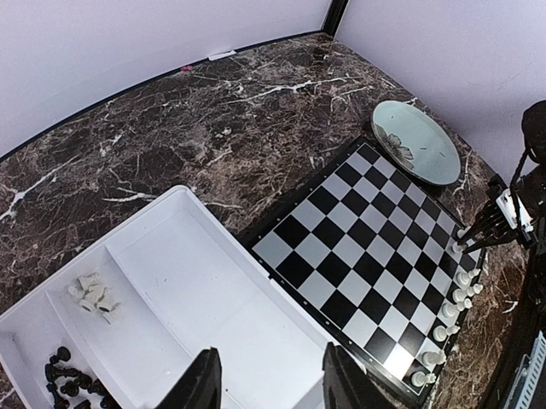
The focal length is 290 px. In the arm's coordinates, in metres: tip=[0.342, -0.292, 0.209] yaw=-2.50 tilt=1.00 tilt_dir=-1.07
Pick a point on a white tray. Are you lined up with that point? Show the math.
White tray: pixel (190, 289)
Where the gripper would land if lowered vertically: (230, 368)
Offset right in the image ≈ -0.043 m
Offset up in the image ≈ 0.078 m
Image right, in the arm's axes = (cos(yaw), sin(yaw)) = (cos(-2.50), sin(-2.50)) = (-0.801, -0.598)
Image up, in the arm's axes = (-sin(yaw), cos(yaw)) = (0.598, -0.801)
Move = offset right · image right + offset up · image up = -0.043 · (-0.801, -0.598) + 0.078 · (0.598, -0.801) = (0.081, -0.037) m
Goal = tip + move = (0.342, -0.292) + (0.081, -0.037) = (0.423, -0.329) m
Length of the move = √(0.081² + (-0.037)²) = 0.089 m
Lined up (within 0.02 m)? 0.089 ≥ 0.02, so no
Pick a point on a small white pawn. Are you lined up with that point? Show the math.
Small white pawn: pixel (420, 379)
Where the gripper would land if lowered vertically: (230, 368)
Offset right in the image ≈ 0.203 m
Offset up in the image ≈ -0.031 m
Image right, in the arm's axes = (cos(yaw), sin(yaw)) = (cos(-2.50), sin(-2.50)) = (-0.801, -0.598)
Image up, in the arm's axes = (-sin(yaw), cos(yaw)) = (0.598, -0.801)
Move = offset right · image right + offset up · image up = 0.203 · (-0.801, -0.598) + (-0.031) · (0.598, -0.801) = (-0.181, -0.097) m
Goal = tip + move = (0.342, -0.292) + (-0.181, -0.097) = (0.161, -0.389) m
Length of the move = √((-0.181)² + (-0.097)²) = 0.205 m
Lined up (within 0.02 m)? 0.205 ≥ 0.02, so no
